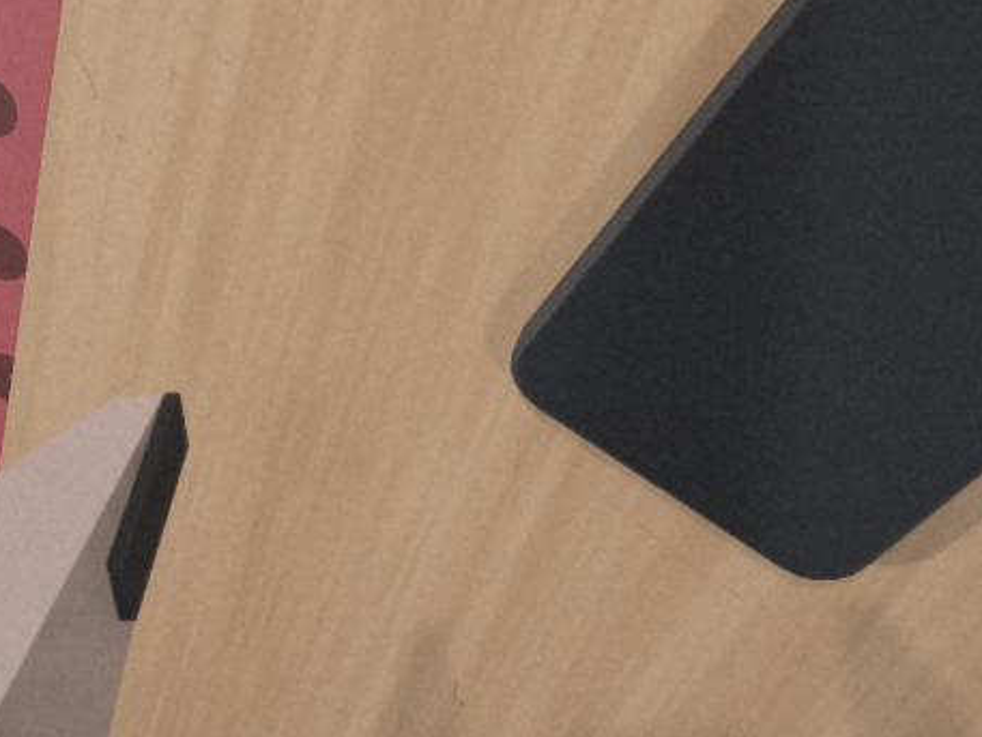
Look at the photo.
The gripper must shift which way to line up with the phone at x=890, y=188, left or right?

Right

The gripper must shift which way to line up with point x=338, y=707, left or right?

Left

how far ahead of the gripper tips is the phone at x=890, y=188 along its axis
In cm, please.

8.8 cm

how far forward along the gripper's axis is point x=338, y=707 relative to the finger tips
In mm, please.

122 mm

